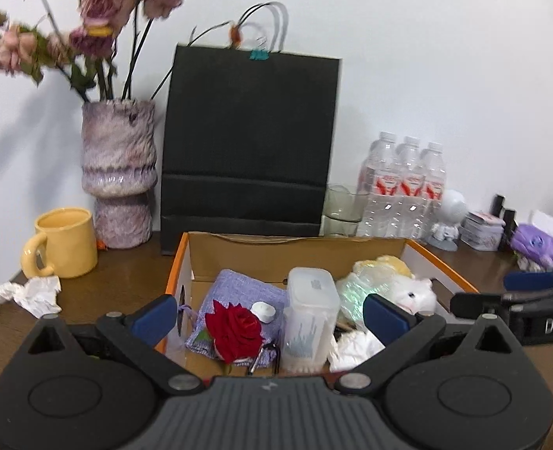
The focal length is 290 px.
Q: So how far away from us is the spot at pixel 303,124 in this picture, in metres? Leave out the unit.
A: 0.421
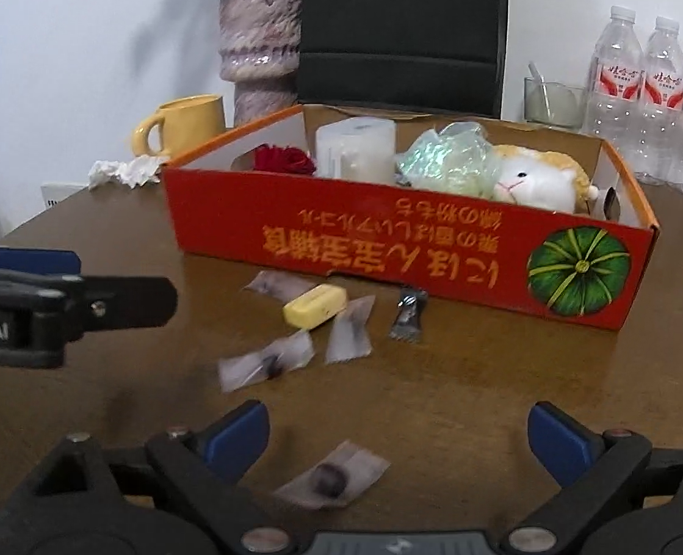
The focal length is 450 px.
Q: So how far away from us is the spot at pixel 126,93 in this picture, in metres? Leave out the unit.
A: 0.855
